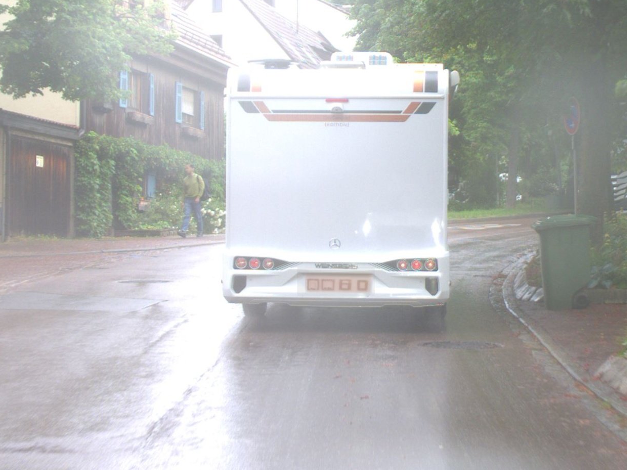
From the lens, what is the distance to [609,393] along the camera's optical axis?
12.5m

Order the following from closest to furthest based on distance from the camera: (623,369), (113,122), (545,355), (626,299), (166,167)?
(623,369) → (545,355) → (626,299) → (113,122) → (166,167)

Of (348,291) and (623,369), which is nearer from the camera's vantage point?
(623,369)

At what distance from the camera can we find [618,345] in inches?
630

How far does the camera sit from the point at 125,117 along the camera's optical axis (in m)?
44.9

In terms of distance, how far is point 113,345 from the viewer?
15.6 meters

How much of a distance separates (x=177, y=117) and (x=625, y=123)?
22.7 m

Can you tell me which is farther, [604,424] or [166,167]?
[166,167]

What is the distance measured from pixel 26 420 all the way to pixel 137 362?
3317 millimetres

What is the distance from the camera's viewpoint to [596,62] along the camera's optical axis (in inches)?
894

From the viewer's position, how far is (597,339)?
648 inches

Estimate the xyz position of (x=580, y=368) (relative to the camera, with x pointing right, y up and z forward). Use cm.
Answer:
(218, -109, 1433)

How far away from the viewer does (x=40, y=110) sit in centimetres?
4329

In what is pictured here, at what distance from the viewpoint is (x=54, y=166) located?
40658mm

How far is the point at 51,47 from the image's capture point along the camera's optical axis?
37739mm

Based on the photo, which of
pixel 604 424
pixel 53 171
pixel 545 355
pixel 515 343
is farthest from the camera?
pixel 53 171

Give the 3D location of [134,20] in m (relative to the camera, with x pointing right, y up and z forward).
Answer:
(-3.94, 4.70, 38.76)

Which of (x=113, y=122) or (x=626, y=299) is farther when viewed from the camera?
(x=113, y=122)

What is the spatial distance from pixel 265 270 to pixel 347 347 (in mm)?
1081

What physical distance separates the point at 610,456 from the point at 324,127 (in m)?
7.79

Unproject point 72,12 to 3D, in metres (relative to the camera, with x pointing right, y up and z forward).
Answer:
(-4.68, 4.31, 34.12)

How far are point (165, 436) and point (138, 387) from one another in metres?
2.27

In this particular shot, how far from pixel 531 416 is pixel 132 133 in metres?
33.7
